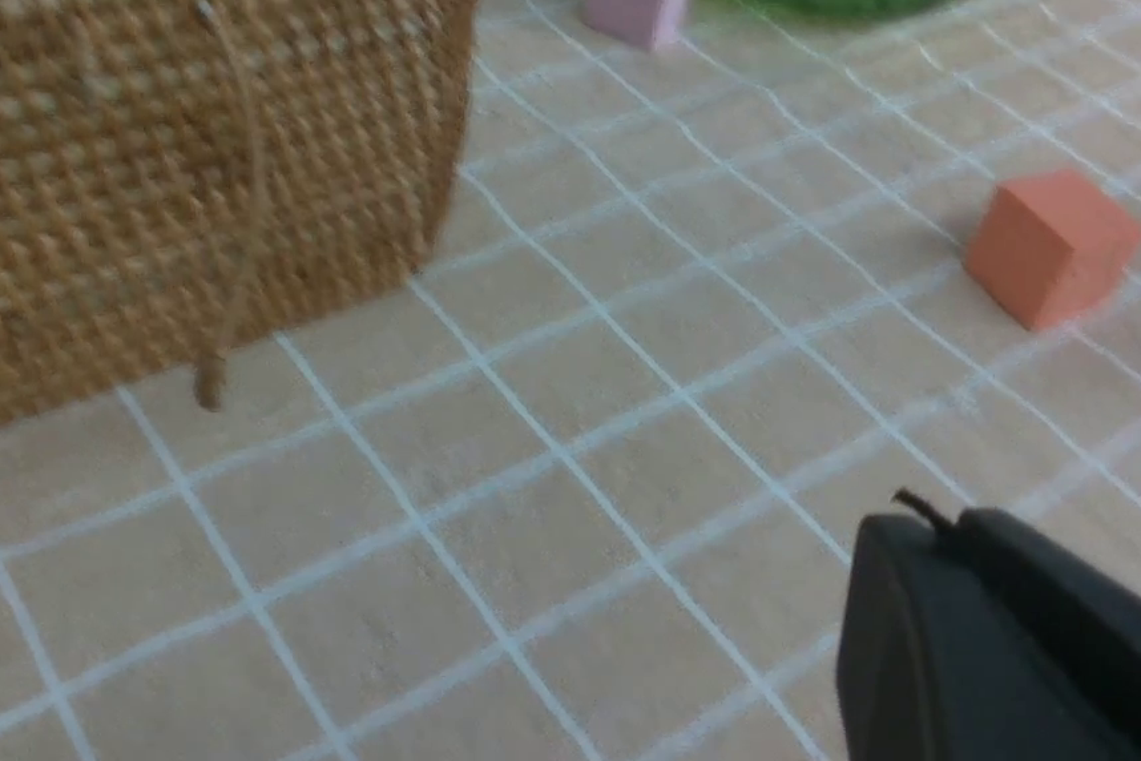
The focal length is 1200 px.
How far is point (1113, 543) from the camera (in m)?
0.359
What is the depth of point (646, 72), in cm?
55.2
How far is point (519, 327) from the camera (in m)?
0.399
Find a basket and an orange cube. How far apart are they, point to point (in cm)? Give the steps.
Basket: at (33, 151), depth ≈ 26.5 cm
Orange cube: at (1056, 240), depth ≈ 40.8 cm
Gap across the image ≈ 29.4 cm
Depth gap = 40.8 - 26.5 = 14.3 cm
Total distance = √(gap across the image² + depth gap²) = √(29.4² + 14.3²) = 32.7 cm
